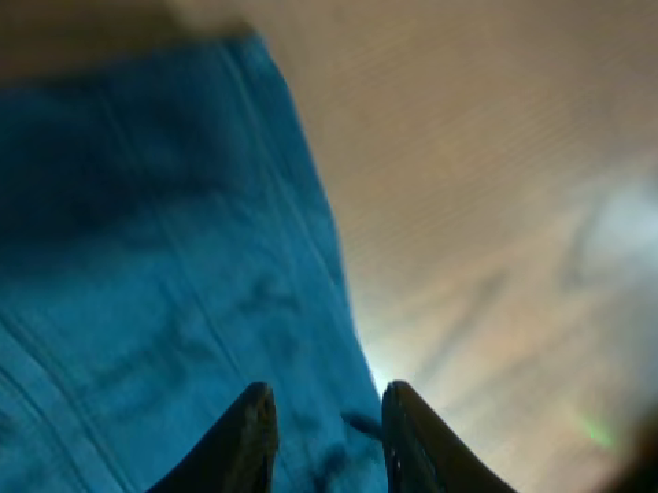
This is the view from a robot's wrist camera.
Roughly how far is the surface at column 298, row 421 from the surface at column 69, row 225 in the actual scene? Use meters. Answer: 0.134 m
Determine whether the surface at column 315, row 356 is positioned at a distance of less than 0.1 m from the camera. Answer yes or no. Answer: no
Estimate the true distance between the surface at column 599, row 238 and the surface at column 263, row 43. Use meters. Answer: 0.236 m
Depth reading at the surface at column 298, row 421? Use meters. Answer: 0.216 m
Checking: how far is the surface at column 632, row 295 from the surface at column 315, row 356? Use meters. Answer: 0.230 m
